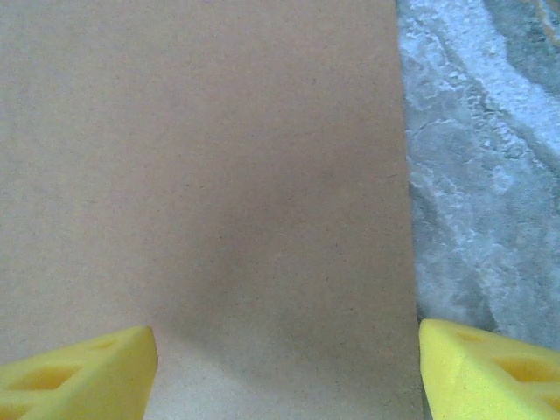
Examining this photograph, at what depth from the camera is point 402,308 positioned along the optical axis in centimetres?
9.7

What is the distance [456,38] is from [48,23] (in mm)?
149

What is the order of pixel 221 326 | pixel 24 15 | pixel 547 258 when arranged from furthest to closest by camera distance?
pixel 24 15
pixel 221 326
pixel 547 258

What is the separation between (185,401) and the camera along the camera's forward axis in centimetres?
11.2

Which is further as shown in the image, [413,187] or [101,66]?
[101,66]

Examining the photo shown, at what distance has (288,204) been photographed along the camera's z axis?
0.11 metres

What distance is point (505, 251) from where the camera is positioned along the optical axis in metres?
0.09

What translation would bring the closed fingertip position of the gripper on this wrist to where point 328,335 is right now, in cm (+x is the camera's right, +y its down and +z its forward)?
(1.3, 0.2, 0.8)

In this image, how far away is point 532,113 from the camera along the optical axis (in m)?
0.09

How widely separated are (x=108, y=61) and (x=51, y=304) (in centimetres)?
9.4

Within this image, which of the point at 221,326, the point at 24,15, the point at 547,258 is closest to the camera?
the point at 547,258

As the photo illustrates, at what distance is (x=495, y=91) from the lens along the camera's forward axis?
93 mm

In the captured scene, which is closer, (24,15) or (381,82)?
(381,82)

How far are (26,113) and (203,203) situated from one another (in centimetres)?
8.7

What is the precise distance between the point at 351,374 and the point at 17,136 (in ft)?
0.50

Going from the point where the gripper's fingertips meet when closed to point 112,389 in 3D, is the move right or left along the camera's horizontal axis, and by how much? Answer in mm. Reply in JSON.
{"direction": "left", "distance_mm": 37}

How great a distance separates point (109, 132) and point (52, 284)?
0.06 m

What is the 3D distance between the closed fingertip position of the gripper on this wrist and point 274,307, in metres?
0.01

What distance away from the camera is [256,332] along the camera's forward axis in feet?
0.35

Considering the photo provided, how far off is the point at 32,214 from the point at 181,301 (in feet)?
0.24

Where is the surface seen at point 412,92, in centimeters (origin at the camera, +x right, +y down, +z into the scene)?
(3.8, -3.4, 9.9)

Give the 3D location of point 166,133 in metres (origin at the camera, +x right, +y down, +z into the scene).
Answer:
(-0.040, -0.027, 0.119)

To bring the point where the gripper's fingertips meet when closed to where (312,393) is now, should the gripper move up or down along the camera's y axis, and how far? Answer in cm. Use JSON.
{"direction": "down", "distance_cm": 1.9}

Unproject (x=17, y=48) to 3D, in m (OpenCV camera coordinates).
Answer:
(-0.107, -0.066, 0.137)

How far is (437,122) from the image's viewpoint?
9.7 centimetres

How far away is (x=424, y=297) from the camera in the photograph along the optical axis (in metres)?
0.10
